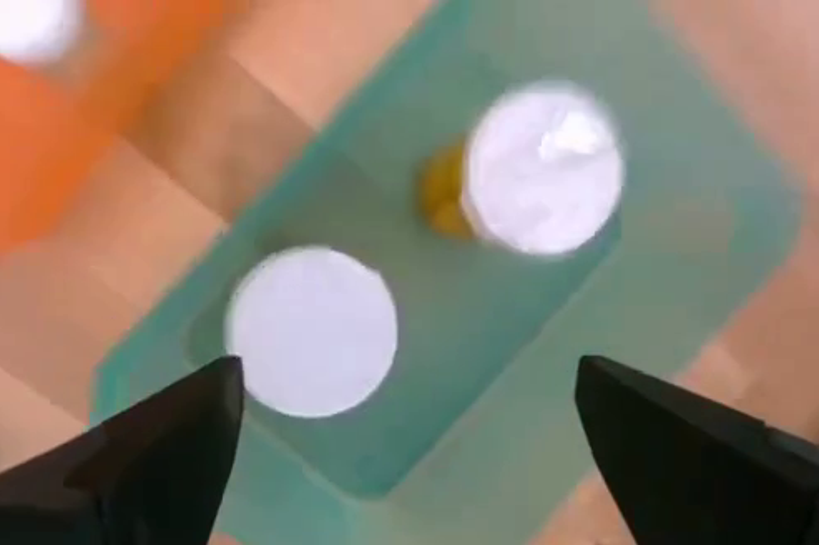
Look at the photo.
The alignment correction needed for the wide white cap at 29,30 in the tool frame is 9.0 centimeters left and 7.1 centimeters up.
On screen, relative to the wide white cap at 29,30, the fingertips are lower.
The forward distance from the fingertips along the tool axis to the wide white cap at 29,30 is 4.9 centimeters.
